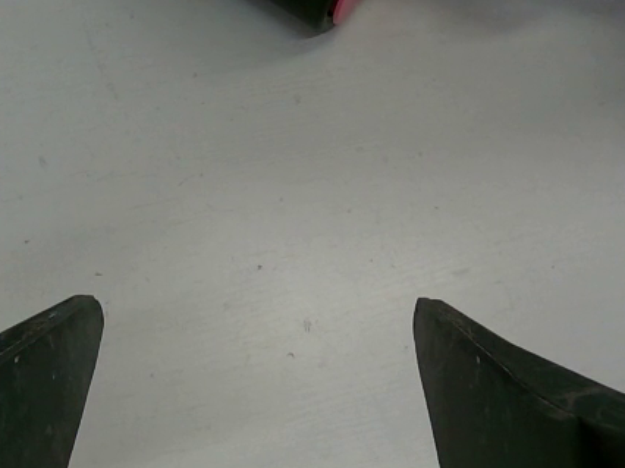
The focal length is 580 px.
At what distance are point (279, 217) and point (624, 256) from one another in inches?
8.88

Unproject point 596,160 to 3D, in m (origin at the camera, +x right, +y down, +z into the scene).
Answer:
(0.193, -0.050, 0.404)

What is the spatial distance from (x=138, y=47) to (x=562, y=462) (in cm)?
37.4

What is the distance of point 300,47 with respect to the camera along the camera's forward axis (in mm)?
398

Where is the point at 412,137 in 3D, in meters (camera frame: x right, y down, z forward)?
(0.066, -0.064, 0.389)

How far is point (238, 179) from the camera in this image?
361 millimetres

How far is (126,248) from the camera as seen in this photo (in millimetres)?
337

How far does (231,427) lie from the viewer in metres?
0.314

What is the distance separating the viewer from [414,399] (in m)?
0.335

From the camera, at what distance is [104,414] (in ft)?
1.005

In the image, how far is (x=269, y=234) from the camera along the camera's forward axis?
0.353m

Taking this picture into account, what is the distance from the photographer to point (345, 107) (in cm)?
38.9

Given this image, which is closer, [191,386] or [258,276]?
[191,386]

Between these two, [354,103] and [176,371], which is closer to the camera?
[176,371]

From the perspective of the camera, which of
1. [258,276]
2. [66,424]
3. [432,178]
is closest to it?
[66,424]

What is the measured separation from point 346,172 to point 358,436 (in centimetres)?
16.1

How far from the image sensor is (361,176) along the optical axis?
37.4 centimetres

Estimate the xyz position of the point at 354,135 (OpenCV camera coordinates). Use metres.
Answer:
(0.027, -0.064, 0.383)

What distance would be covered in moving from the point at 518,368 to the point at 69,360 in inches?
3.71

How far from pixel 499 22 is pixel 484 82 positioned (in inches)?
2.14

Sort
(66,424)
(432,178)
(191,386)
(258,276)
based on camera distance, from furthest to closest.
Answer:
(432,178), (258,276), (191,386), (66,424)

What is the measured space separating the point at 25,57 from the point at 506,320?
35.0 centimetres

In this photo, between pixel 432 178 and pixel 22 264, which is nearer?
pixel 22 264
